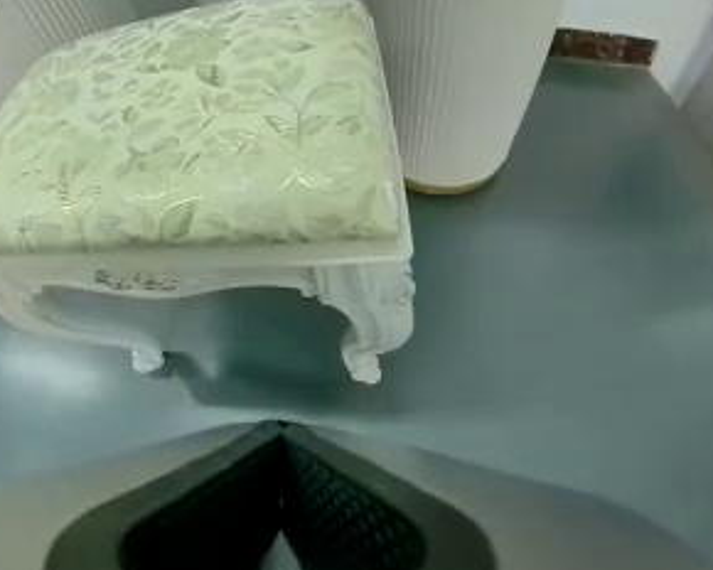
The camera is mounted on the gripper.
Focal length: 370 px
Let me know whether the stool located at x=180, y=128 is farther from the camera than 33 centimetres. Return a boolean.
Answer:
false
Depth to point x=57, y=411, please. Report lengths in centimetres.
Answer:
approx. 49 centimetres
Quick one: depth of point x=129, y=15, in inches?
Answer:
approx. 17 inches
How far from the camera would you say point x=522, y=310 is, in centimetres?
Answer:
approx. 57 centimetres
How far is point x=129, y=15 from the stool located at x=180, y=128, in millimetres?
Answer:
approx. 506 millimetres
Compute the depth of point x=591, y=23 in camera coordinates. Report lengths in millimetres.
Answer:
approx. 750 millimetres
